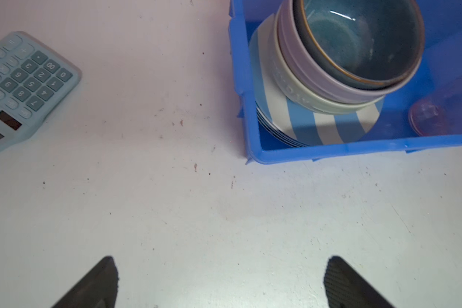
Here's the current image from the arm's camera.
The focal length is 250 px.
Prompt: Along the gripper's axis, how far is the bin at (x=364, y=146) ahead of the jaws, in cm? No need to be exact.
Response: 17 cm more.

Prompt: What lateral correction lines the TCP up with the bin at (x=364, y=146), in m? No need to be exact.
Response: Should be 0.16 m right.

